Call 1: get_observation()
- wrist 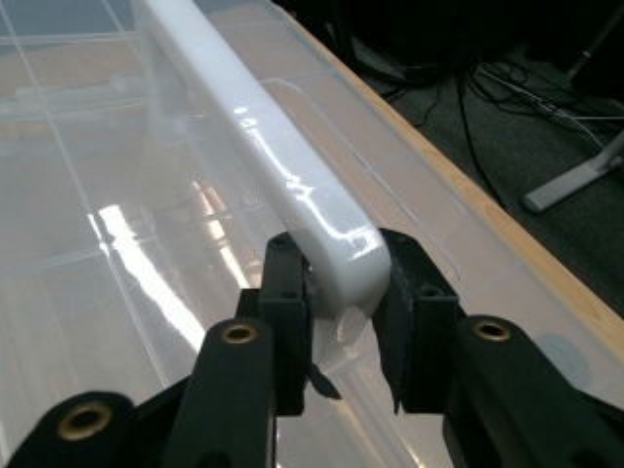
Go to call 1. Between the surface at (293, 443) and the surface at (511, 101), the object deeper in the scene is the surface at (511, 101).
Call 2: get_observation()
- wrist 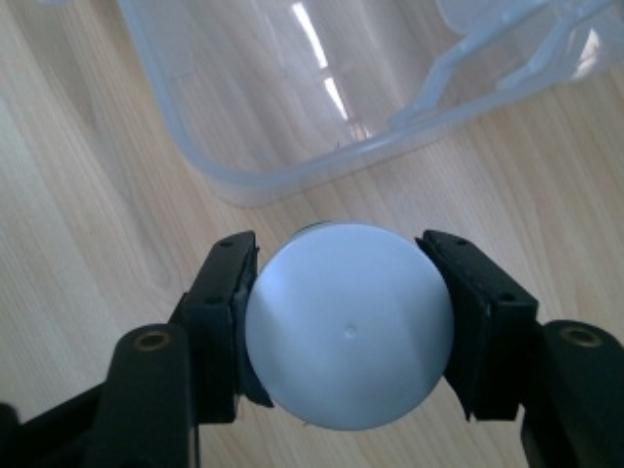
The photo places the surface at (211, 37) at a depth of 26 centimetres.
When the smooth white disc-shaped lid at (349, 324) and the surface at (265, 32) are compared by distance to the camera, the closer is the smooth white disc-shaped lid at (349, 324).
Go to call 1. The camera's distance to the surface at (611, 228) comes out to 136 centimetres.
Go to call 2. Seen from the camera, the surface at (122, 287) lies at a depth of 24 centimetres.
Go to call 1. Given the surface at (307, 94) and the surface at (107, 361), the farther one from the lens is the surface at (307, 94).
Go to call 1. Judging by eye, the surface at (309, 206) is 9 centimetres from the camera.
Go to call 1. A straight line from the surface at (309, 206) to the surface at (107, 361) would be 17 centimetres long.
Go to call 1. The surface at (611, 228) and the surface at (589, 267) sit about 20 centimetres from each other.
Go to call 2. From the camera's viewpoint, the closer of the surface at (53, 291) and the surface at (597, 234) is the surface at (53, 291).
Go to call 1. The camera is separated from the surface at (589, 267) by 126 centimetres.
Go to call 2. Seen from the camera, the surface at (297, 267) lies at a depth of 7 centimetres.
